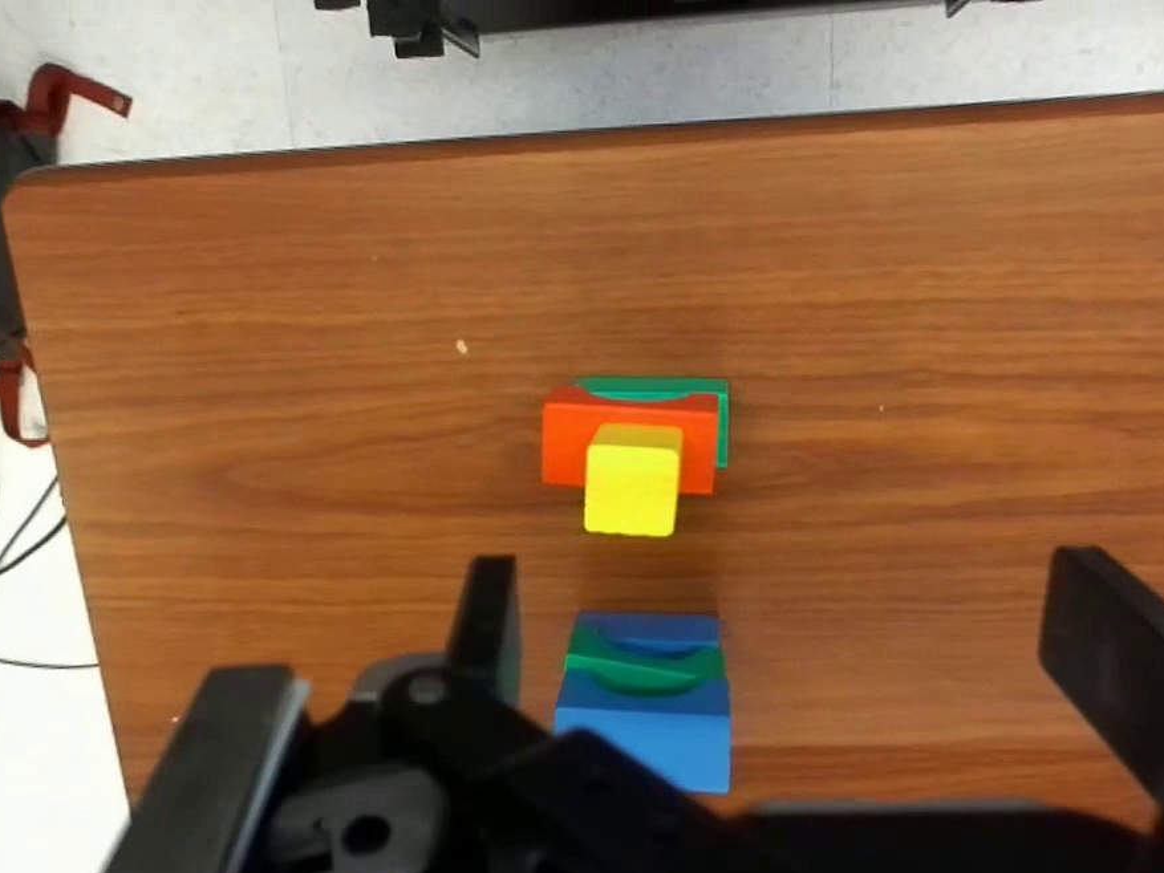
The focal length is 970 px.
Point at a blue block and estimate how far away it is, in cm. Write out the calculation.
Position in the image: (658, 634)
Opposite edges: (597, 632), (718, 636)
Size in pixels = √((718 - 597)² + (636 - 632)²) = 121 px
Actual size ≈ 4.8 cm
Depth = focal length × actual size / size in pixels = 970 × 4.8 / 121 = 38.5 cm
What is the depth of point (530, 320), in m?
0.384
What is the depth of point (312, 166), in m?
0.378
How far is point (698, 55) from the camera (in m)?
1.028
